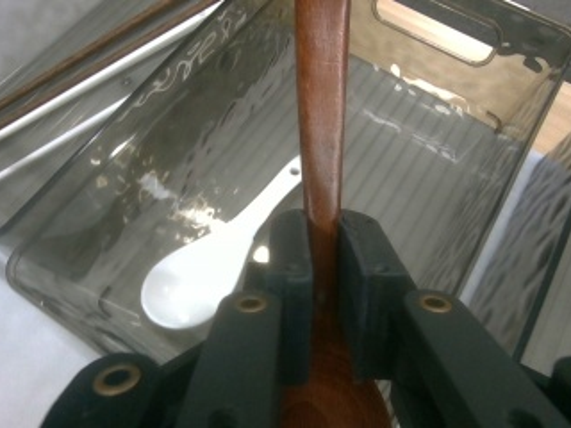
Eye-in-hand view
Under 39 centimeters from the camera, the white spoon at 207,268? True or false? true
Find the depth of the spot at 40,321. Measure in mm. About 217 millimeters.
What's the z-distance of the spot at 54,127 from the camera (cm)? I'd estimate 26.5 centimeters.
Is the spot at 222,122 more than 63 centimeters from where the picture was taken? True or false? false
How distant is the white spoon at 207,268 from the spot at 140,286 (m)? ~0.045 meters
